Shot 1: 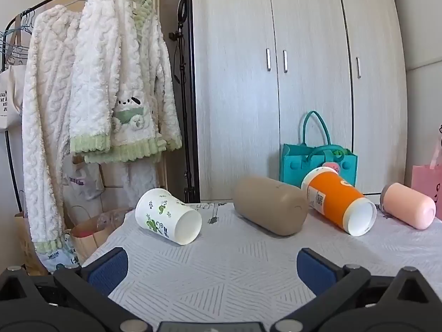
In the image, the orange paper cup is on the right.
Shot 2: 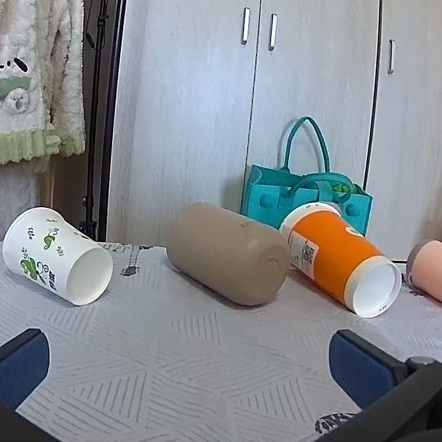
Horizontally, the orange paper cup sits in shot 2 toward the right.
